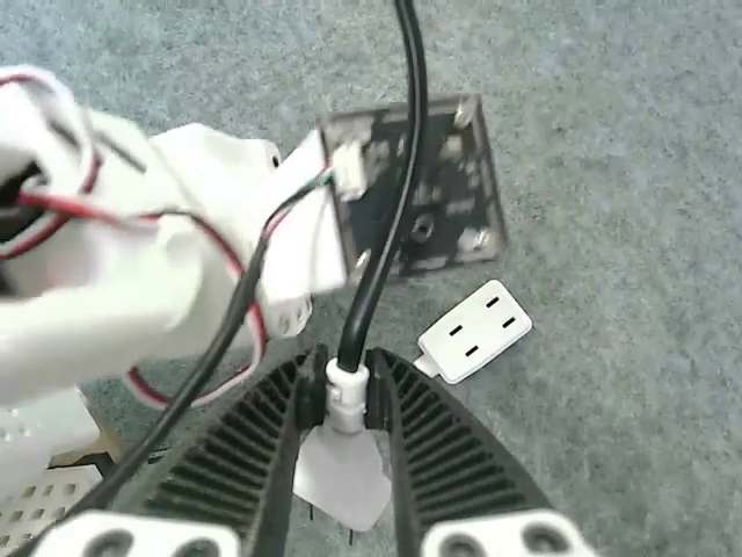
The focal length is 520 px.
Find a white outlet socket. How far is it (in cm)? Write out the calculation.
Position in the image: (478, 332)
Opposite edges: (449, 311), (488, 362)
Span in the image = √((488 - 449)² + (362 - 311)²) = 64 px
True span ≈ 2.9 cm
Depth = focal length × true span / span in the image = 520 × 2.9 / 64 = 23.6 cm
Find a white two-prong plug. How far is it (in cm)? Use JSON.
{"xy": [340, 464], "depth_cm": 13.1}
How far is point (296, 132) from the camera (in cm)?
28.0
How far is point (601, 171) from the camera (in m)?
0.29
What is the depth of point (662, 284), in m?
0.28
